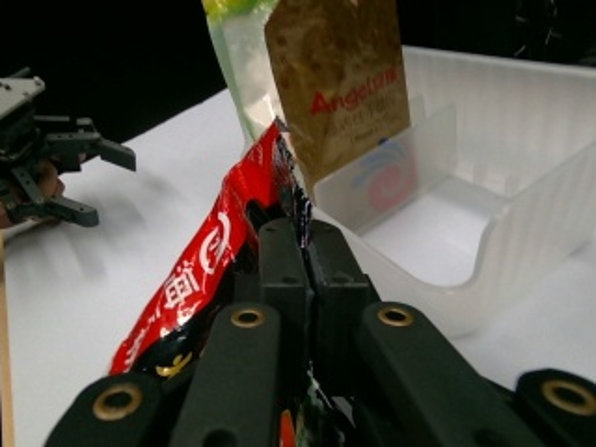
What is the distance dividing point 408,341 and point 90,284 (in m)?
0.340

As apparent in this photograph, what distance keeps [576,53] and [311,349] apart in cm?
209.8

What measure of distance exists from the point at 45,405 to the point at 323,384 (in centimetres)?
26.0

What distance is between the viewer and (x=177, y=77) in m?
1.200

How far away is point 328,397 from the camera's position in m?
0.080

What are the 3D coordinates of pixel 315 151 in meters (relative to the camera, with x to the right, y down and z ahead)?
(0.011, -0.045, 0.258)

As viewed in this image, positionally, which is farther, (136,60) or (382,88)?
(136,60)

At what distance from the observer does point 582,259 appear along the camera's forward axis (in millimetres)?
246

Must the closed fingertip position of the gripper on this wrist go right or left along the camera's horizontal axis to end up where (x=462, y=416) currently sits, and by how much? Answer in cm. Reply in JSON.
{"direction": "right", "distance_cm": 2.1}

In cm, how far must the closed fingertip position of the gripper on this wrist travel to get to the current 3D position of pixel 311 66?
15.1

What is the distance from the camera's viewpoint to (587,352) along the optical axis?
207mm

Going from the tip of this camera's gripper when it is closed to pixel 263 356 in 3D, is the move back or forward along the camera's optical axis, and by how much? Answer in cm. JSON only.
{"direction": "back", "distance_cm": 5.4}

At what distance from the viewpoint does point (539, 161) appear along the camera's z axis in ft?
0.869

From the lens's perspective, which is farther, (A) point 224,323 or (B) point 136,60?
(B) point 136,60

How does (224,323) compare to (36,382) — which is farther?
(36,382)

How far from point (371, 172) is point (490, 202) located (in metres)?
0.093

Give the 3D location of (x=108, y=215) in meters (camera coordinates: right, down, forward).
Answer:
(-0.202, -0.009, 0.418)

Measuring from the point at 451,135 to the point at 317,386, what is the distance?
264 mm

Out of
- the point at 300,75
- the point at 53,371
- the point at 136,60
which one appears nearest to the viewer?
the point at 300,75

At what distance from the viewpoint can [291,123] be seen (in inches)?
10.04

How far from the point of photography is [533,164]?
0.269 m

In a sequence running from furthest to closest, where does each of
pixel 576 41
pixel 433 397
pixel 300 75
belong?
pixel 576 41
pixel 300 75
pixel 433 397

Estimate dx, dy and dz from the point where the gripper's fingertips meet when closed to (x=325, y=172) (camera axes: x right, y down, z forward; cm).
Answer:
(1.8, -4.0, 15.3)

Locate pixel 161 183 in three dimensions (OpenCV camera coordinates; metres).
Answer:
(-0.154, -0.045, 0.445)

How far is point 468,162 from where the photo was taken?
12.21 inches

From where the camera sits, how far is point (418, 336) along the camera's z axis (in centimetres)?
6.6

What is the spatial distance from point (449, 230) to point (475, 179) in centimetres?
5.3
